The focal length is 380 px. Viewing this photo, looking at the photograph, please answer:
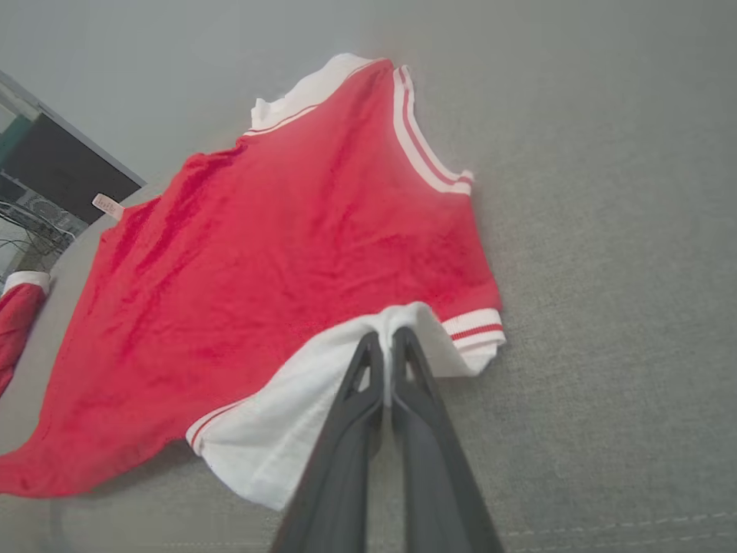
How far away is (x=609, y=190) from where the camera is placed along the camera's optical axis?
18.2cm

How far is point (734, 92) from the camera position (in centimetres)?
17.4

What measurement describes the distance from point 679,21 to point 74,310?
1.982 feet

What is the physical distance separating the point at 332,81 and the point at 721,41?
0.965ft

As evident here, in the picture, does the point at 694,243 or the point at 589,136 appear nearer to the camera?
the point at 694,243

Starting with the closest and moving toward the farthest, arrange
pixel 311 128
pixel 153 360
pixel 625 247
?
1. pixel 625 247
2. pixel 153 360
3. pixel 311 128

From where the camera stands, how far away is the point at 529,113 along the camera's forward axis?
0.757 feet

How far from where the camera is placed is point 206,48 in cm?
74.5

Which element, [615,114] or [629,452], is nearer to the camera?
[629,452]

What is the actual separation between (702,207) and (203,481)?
1.000ft

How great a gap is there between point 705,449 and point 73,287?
0.625 meters

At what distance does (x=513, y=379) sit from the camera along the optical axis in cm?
16.5

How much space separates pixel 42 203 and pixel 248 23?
4.218 feet

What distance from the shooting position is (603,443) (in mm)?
138

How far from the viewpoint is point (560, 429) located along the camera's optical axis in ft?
0.484

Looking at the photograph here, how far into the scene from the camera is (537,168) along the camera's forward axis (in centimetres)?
20.8

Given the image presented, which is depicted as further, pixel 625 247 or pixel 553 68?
pixel 553 68

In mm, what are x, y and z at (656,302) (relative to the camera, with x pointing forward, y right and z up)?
(149, 118, -11)

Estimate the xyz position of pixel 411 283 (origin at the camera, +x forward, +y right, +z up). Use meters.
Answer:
(0.211, 0.024, -0.004)

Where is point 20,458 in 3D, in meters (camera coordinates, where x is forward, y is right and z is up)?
(0.309, -0.296, -0.154)

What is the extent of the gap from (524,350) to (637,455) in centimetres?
5.7

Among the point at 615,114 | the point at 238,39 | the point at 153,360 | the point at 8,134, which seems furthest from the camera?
the point at 8,134

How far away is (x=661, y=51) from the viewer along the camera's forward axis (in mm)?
208
